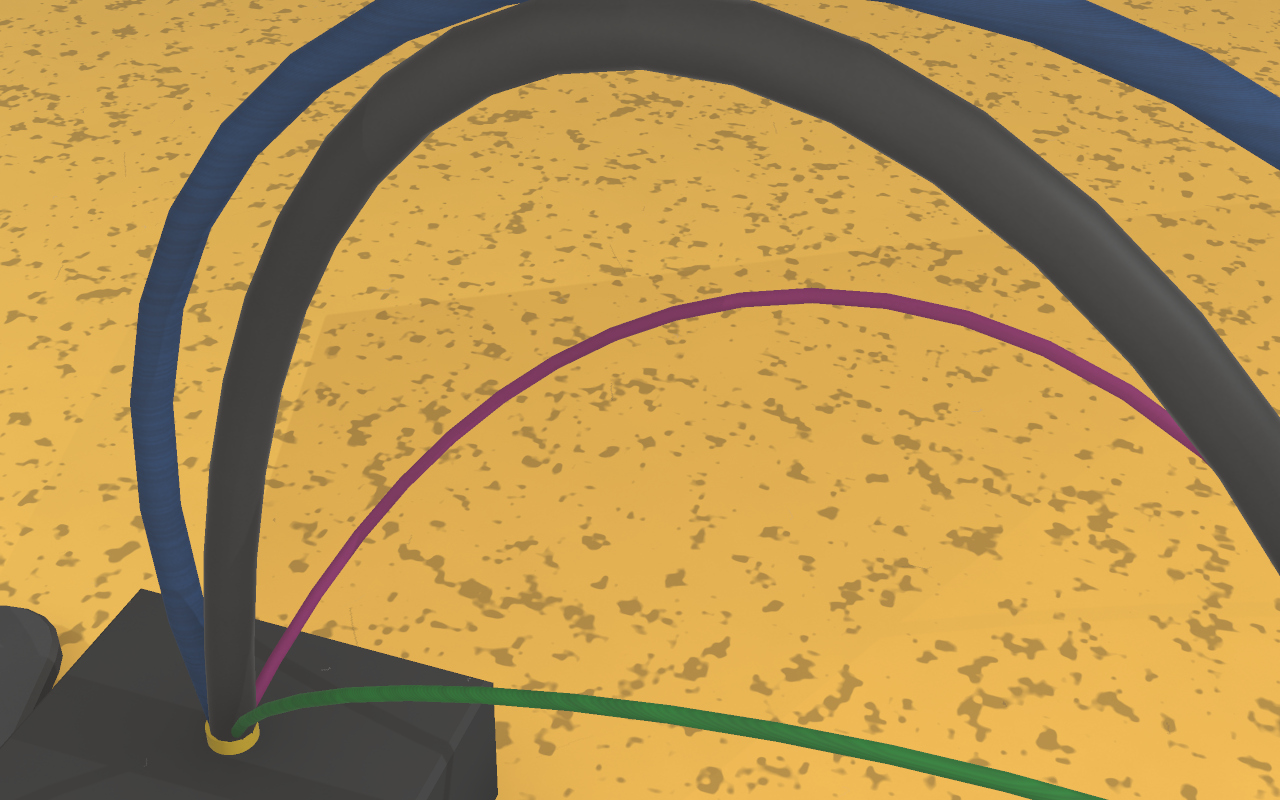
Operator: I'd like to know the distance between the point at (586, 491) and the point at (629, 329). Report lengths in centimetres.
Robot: approx. 22 centimeters
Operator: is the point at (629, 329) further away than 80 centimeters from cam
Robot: no
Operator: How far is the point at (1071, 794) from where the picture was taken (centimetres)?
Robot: approx. 26 centimeters
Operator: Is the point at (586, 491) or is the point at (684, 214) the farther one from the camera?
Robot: the point at (684, 214)
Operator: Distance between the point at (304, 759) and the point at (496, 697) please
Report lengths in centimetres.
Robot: approx. 15 centimeters
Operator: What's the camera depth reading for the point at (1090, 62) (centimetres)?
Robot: approx. 28 centimeters
